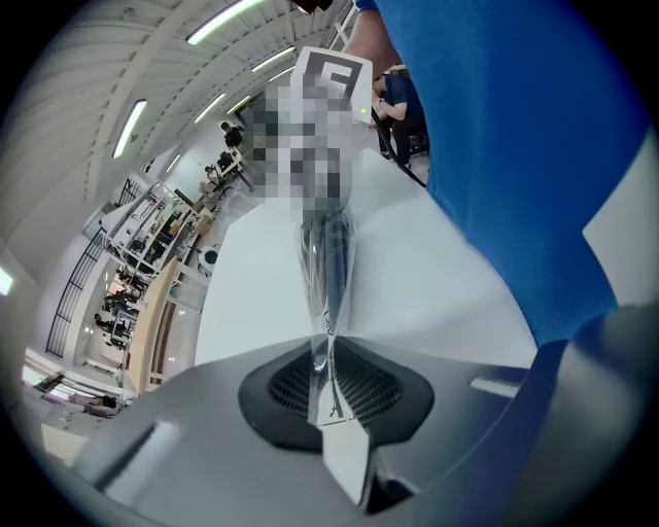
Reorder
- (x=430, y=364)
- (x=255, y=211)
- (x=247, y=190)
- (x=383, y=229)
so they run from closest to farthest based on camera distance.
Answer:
1. (x=430, y=364)
2. (x=383, y=229)
3. (x=255, y=211)
4. (x=247, y=190)

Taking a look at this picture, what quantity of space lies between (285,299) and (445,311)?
0.790 feet

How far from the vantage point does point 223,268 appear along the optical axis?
41.8 cm

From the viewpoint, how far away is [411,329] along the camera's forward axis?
0.16m

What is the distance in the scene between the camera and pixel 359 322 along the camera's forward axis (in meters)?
0.19

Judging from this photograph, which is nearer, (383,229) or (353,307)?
(353,307)

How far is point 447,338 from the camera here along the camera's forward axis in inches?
5.40

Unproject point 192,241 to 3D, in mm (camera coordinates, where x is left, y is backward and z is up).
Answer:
(3296, -3067, 472)

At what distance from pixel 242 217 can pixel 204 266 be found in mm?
1669

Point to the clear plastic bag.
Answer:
(327, 271)

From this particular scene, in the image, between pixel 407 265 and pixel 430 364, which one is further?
pixel 407 265

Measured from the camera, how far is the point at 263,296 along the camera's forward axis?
0.955ft

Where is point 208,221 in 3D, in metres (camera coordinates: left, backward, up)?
(2.994, -3.300, 0.984)

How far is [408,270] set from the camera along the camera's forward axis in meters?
0.20

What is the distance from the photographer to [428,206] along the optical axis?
0.770 ft

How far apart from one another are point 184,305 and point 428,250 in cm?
246.8

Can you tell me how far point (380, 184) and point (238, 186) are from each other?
5130mm

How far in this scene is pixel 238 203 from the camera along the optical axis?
320.8 centimetres
